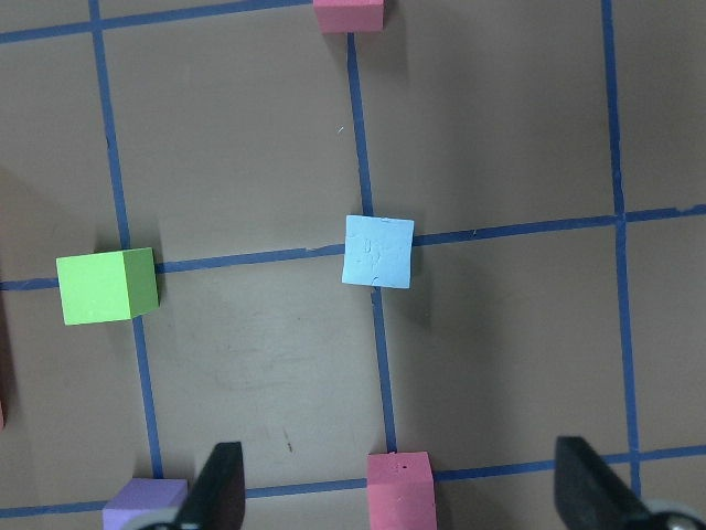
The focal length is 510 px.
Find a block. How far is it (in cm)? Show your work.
Pixel: (108, 286)
Opposite edges: (104, 253), (111, 320)
Apparent size = √((111 − 104)² + (320 − 253)²) = 67 px
True size ≈ 5.9 cm
Distance from the camera = focal length × true size ÷ apparent size = 510 × 5.9 ÷ 67 = 44.9 cm
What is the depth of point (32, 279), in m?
0.504
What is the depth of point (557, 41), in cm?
47.4
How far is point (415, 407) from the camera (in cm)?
50.4
